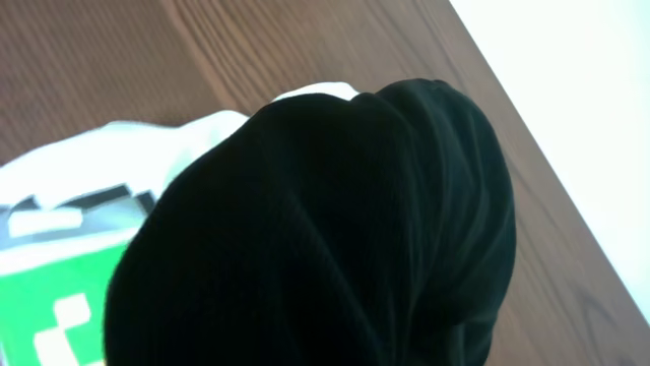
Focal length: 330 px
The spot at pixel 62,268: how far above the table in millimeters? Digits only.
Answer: 52
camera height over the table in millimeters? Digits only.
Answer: 202
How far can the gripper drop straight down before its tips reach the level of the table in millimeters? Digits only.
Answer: 113
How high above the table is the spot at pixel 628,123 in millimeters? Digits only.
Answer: 90
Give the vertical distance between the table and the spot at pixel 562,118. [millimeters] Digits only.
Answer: 40
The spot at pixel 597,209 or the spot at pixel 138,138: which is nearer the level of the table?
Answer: spot at pixel 597,209
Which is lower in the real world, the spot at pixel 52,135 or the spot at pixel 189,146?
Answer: spot at pixel 52,135
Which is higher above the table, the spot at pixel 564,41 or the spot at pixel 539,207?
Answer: spot at pixel 564,41
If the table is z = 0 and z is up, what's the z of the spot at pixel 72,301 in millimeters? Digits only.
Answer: 51
